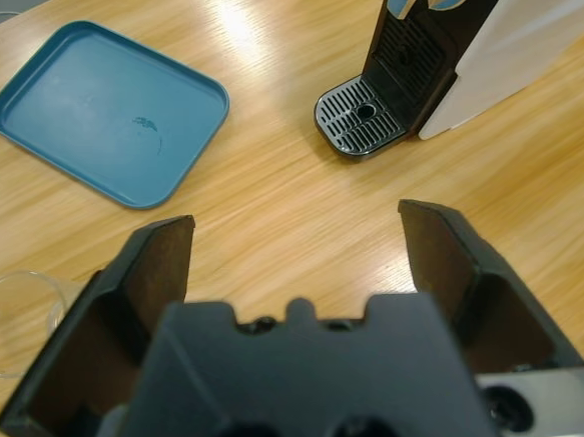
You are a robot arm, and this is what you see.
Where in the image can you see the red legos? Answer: Red legos not visible.
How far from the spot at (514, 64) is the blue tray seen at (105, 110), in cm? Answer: 41.3 centimetres.
